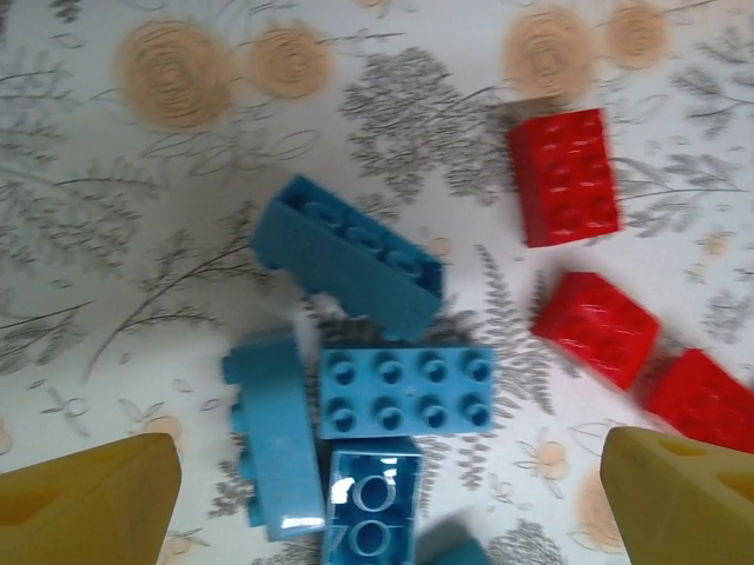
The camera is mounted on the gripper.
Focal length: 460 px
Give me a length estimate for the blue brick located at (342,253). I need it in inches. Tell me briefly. Approximately 2.4 in.
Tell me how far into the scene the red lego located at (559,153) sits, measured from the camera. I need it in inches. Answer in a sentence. That's 6.7 in.
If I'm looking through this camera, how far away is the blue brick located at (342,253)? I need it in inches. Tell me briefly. 5.6 in, roughly.
